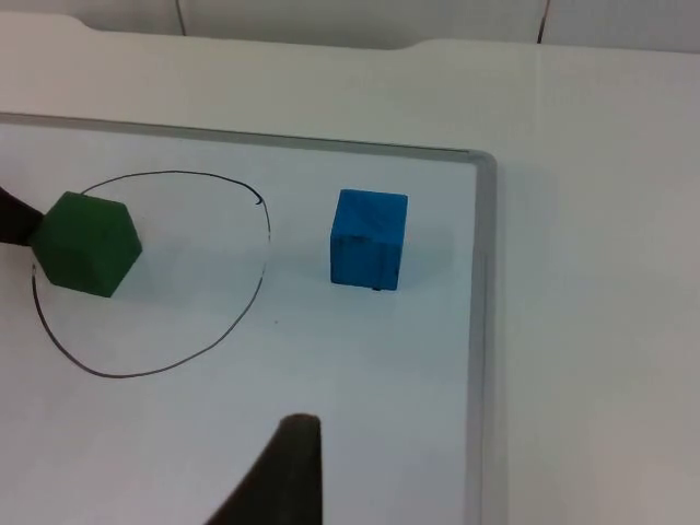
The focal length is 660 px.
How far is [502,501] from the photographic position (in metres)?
0.387

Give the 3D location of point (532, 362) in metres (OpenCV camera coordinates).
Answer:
(0.124, 0.055, 0.451)

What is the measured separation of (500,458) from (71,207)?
0.337m

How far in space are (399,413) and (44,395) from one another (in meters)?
0.229

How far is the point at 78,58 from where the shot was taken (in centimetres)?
70.8

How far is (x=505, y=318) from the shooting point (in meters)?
0.475

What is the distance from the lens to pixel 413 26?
732mm

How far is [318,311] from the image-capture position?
1.563ft

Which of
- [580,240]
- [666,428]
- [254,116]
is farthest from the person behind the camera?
[254,116]

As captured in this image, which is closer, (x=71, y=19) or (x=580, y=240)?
(x=580, y=240)

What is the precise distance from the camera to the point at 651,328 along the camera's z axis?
0.469 m

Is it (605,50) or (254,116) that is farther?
(605,50)

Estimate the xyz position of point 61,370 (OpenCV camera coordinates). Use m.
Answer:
(-0.191, 0.059, 0.447)

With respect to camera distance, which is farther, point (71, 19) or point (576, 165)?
point (71, 19)

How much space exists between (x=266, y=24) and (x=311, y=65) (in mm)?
101

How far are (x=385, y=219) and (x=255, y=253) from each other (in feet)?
0.367

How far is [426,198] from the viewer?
55.4 cm

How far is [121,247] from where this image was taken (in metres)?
0.475

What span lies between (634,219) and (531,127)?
13.8 cm

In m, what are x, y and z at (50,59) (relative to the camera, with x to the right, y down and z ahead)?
(-0.313, -0.233, 0.707)

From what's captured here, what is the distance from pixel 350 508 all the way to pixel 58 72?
54.9 centimetres

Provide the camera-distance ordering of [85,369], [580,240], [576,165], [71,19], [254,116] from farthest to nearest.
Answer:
[71,19] → [254,116] → [576,165] → [580,240] → [85,369]

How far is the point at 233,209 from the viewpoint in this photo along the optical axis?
0.547 meters
